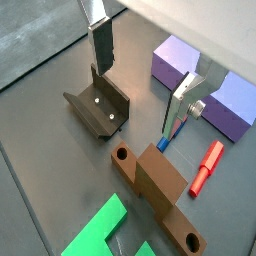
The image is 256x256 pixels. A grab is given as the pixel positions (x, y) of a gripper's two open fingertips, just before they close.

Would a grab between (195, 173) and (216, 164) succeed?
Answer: No

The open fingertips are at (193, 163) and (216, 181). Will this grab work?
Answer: Yes

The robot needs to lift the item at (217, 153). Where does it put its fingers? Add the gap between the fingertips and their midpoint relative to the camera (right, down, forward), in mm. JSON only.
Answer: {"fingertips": [[194, 160], [216, 180]], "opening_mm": 45, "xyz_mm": [154, 61, 297]}

